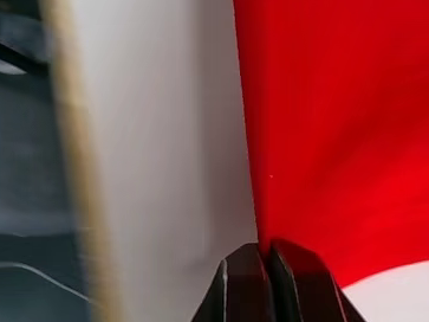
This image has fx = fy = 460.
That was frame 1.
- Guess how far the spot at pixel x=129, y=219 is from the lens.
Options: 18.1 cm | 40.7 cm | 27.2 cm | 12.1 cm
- 12.1 cm
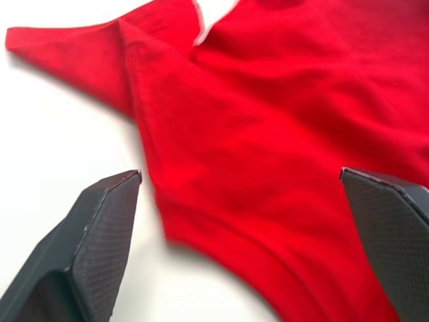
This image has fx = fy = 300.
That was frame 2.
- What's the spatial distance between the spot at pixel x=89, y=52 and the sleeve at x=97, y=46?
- 0.6 cm
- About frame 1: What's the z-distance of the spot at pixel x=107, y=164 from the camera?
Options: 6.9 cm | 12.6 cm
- 12.6 cm
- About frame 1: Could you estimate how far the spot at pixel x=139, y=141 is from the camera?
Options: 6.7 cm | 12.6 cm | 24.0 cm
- 12.6 cm
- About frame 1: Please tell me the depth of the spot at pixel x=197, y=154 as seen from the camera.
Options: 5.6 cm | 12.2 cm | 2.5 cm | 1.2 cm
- 12.2 cm
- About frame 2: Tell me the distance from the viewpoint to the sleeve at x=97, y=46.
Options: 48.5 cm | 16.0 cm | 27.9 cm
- 16.0 cm
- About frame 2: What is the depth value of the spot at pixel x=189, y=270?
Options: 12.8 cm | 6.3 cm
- 12.8 cm
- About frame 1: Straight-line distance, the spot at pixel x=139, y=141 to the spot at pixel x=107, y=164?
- 1.0 cm
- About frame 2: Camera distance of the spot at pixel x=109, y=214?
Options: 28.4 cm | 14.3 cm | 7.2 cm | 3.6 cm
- 7.2 cm
